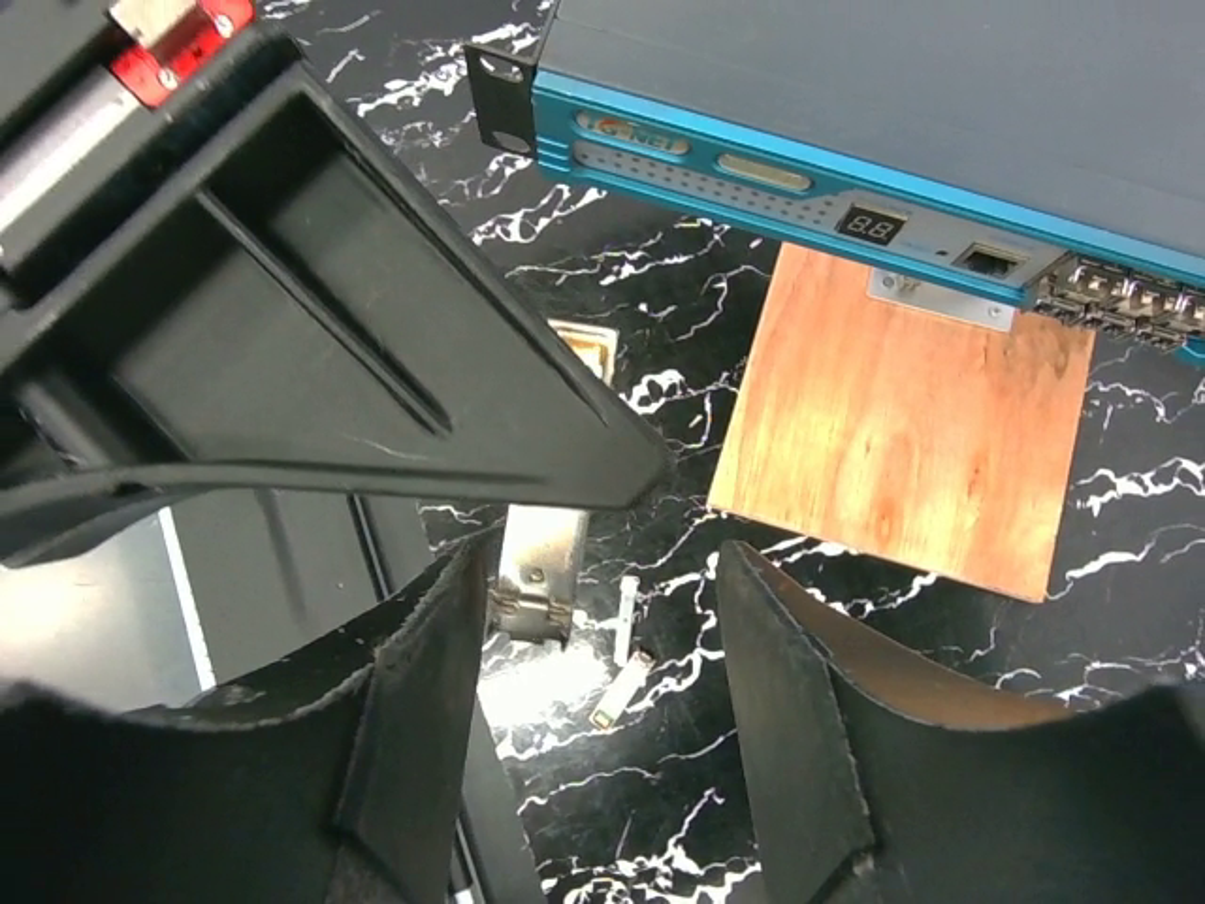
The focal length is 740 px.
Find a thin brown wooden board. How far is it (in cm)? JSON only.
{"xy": [900, 434], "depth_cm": 49.1}
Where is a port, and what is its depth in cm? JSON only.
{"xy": [981, 258], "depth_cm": 20.8}
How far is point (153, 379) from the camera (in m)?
0.114
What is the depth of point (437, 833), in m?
0.105
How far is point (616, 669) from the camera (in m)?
0.480
